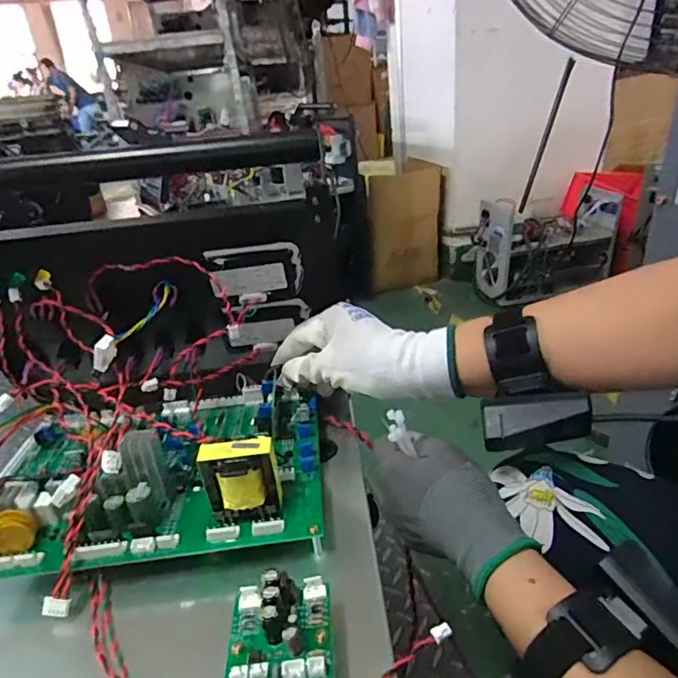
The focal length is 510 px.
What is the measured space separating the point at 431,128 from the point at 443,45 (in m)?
0.270

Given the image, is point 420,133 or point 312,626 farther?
point 420,133

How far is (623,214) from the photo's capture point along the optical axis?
1714 millimetres

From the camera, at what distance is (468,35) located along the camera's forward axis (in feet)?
6.132

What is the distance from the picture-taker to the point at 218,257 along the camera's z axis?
42.3 cm

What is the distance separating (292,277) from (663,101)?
199.0cm

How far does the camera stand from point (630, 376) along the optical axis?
327mm

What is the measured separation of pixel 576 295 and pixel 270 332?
253 mm

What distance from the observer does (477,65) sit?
74.44 inches

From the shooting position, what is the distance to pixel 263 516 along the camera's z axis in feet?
1.058

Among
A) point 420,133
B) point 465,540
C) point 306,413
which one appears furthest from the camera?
point 420,133

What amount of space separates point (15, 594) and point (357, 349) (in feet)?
0.932

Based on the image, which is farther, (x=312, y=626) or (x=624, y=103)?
(x=624, y=103)

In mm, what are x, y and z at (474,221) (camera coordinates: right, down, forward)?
(511, -435, 1944)

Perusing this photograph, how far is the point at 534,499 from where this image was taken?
1.118ft

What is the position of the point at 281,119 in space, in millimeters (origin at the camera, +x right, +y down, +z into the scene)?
(-235, -910, 2237)

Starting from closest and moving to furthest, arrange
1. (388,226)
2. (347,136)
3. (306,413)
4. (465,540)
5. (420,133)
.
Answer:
(465,540) < (306,413) < (347,136) < (388,226) < (420,133)

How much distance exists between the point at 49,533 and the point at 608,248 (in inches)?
72.10

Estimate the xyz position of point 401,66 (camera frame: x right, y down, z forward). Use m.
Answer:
(0.266, -1.119, 2.216)

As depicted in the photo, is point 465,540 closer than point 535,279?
Yes

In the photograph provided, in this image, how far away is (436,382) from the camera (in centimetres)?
37.8

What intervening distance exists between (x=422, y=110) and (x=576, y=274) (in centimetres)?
91.0

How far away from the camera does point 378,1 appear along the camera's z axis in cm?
213.0
